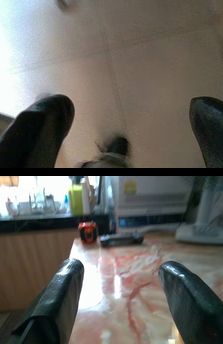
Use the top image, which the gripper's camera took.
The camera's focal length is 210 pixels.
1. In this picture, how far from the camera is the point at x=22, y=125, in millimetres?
I'd estimate 68 mm.
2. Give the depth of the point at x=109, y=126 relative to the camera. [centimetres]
I'd estimate 63.7 cm.
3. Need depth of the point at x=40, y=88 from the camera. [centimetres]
Depth: 64.9 cm.
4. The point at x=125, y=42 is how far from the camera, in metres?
About 0.637 m.
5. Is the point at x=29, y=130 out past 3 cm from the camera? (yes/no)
Yes.
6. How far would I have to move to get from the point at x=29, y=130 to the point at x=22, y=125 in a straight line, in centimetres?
Somewhere around 0.4 cm.
